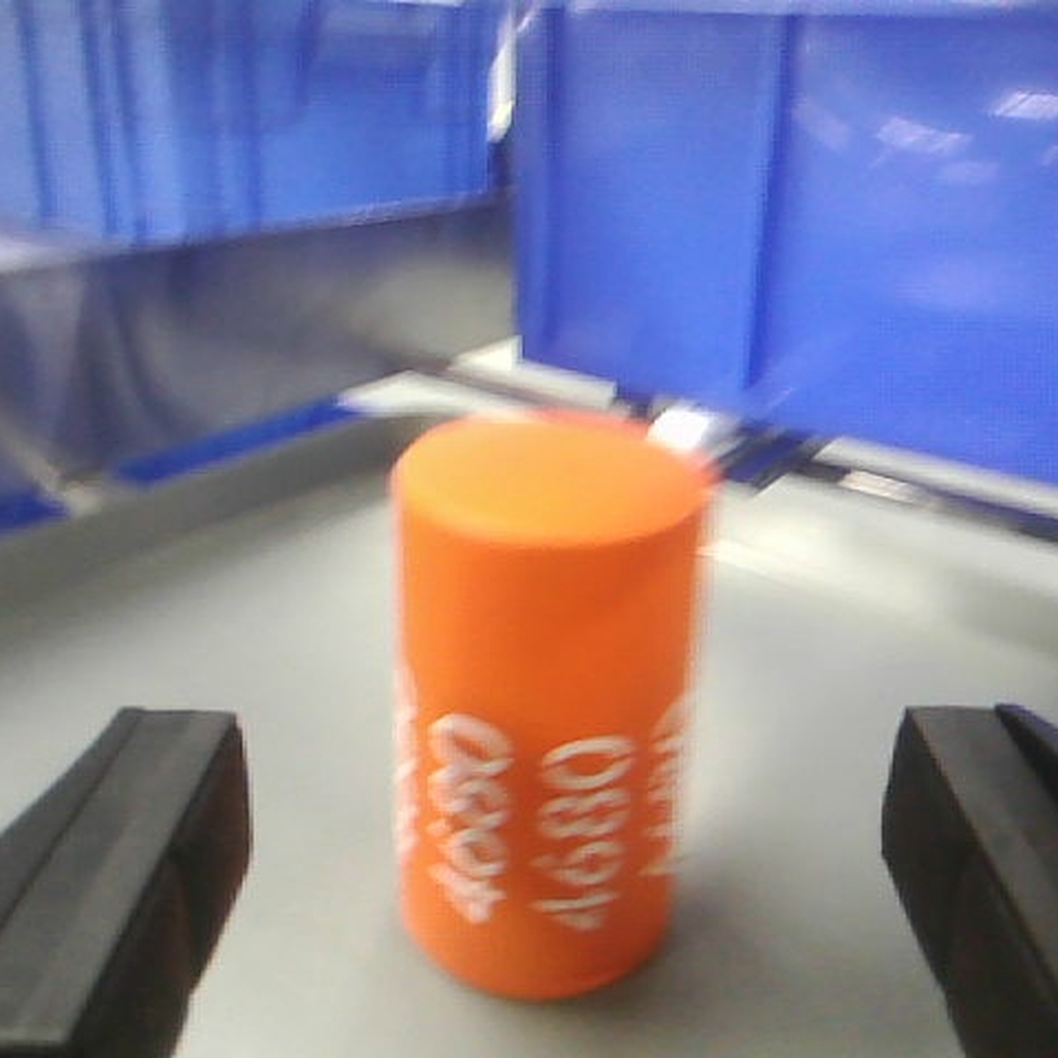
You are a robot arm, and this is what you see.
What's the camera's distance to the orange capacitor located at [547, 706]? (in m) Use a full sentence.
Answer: Looking through the camera, the orange capacitor located at [547, 706] is about 0.148 m away.
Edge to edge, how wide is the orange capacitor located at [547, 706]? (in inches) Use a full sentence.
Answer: The physical width of the orange capacitor located at [547, 706] comes out to 1.7 in.
